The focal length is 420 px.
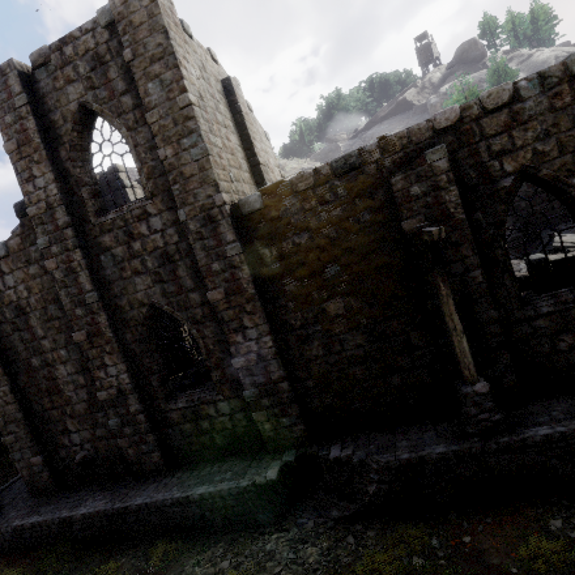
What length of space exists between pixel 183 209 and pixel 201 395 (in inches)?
216

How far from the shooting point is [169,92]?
10.8 meters

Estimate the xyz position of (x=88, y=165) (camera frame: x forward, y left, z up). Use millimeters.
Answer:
(12203, 5992, 3649)

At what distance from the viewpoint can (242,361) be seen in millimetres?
11421

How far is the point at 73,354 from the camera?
12942 mm

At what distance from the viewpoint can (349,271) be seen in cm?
1090

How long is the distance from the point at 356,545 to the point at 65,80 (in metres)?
14.1

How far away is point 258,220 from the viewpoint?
36.6ft

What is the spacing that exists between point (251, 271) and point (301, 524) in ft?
21.2

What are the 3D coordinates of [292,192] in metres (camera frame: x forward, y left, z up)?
(10.89, -0.07, 2.42)

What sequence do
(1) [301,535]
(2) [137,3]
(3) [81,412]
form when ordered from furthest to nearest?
(3) [81,412], (2) [137,3], (1) [301,535]

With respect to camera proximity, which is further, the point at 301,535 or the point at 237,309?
the point at 237,309

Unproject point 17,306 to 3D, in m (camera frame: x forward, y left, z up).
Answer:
(13.09, 8.92, -0.62)

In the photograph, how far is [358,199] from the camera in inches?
418

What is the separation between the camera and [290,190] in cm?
1089

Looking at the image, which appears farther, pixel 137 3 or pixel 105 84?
pixel 105 84

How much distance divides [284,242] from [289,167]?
65428 millimetres

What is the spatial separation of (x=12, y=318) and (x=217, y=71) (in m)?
11.4

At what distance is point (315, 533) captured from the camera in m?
9.57

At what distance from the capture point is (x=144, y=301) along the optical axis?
39.7 ft

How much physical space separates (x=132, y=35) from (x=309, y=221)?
663 centimetres

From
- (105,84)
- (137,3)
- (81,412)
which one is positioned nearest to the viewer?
(137,3)

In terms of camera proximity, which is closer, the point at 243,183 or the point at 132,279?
the point at 132,279
